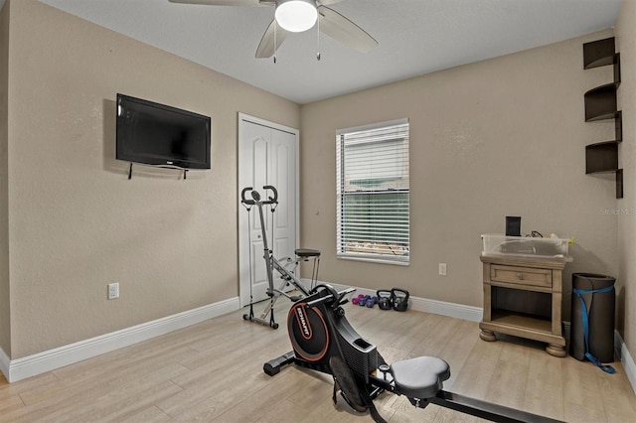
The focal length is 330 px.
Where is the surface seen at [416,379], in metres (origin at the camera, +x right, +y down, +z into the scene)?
(0.48, 0.82, 1.61)

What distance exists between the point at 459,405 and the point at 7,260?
118 inches

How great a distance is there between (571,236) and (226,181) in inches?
136

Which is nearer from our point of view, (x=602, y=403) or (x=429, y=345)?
(x=602, y=403)

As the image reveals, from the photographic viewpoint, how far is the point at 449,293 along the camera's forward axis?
3.57 metres

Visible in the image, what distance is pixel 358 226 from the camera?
14.3ft

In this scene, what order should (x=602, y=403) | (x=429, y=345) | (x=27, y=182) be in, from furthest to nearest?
1. (x=429, y=345)
2. (x=27, y=182)
3. (x=602, y=403)

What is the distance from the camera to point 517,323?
2.84 meters

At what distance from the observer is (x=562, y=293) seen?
9.59 ft

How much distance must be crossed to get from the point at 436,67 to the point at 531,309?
259 cm

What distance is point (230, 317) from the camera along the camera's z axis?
358cm

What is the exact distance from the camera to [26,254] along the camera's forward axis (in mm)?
2346

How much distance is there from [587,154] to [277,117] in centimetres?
337

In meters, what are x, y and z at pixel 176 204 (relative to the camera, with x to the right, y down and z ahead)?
(-1.41, -0.07, 3.27)

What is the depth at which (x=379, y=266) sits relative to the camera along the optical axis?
4.10 meters

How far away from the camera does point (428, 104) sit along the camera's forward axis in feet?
12.1

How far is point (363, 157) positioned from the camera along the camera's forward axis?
4.27 meters

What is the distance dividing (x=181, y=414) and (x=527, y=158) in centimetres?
347

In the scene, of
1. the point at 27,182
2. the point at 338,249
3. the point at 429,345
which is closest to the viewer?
the point at 27,182

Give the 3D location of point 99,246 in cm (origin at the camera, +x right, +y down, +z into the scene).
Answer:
(-180, 29, 272)

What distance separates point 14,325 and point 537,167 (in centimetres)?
442

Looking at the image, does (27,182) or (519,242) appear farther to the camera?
(519,242)

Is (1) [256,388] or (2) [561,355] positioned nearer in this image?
(1) [256,388]
